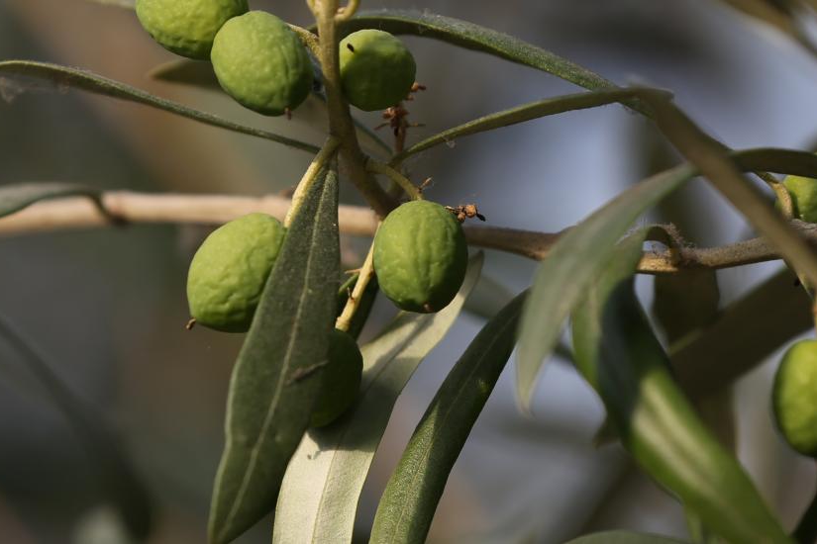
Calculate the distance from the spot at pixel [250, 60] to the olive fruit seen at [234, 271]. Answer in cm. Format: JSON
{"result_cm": 2.9}
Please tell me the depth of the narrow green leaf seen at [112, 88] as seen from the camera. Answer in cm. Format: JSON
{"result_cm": 26.4}
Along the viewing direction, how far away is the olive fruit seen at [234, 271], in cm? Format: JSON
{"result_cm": 24.7}
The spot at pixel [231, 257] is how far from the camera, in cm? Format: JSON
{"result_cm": 24.7}
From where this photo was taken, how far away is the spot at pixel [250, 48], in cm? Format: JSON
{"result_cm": 24.4}
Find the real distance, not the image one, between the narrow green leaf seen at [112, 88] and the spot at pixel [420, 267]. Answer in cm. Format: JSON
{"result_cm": 5.8}
